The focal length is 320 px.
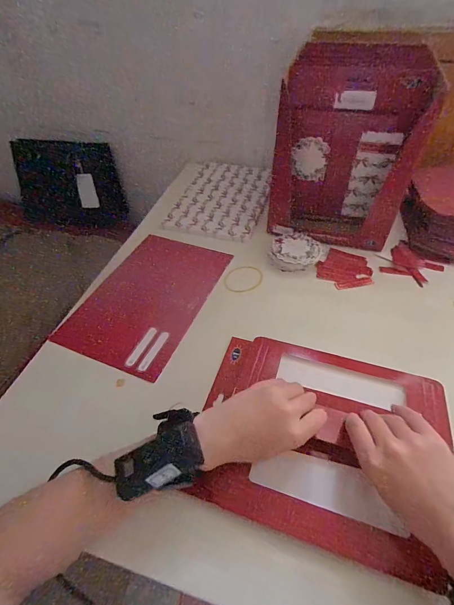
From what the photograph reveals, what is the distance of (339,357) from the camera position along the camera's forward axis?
42.7cm

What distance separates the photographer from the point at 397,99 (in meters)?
0.548

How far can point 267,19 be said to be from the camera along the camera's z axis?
56.6cm

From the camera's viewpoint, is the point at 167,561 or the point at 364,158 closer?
the point at 167,561

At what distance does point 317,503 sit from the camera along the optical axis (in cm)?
30.5

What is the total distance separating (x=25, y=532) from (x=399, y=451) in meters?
0.319

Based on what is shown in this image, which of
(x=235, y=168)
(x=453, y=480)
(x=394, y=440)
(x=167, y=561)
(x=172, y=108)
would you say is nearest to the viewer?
(x=453, y=480)

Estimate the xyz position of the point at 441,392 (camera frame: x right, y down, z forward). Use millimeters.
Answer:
(248, 105, 372)

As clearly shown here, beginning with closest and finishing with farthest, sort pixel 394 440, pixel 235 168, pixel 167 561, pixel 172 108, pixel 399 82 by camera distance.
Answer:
pixel 394 440 → pixel 167 561 → pixel 399 82 → pixel 172 108 → pixel 235 168

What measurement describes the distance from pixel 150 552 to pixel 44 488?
0.116 m

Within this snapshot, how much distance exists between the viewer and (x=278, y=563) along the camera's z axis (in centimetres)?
31.2

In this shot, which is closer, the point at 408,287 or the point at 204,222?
the point at 408,287

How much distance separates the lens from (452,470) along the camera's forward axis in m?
0.252

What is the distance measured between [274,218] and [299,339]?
238mm

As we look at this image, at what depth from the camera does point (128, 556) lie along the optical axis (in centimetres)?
29.9

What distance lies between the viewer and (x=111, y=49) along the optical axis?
20.29 inches

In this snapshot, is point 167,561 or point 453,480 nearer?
point 453,480

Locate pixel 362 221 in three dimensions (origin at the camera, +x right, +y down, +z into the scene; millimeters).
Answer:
(231, -139, 549)

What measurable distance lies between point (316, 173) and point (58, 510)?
0.556 m

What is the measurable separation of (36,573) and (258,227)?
534 millimetres

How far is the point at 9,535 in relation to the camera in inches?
10.31

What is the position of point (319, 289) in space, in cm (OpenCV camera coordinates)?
(14.1, -2.0, 49.4)

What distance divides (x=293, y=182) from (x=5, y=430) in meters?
0.531
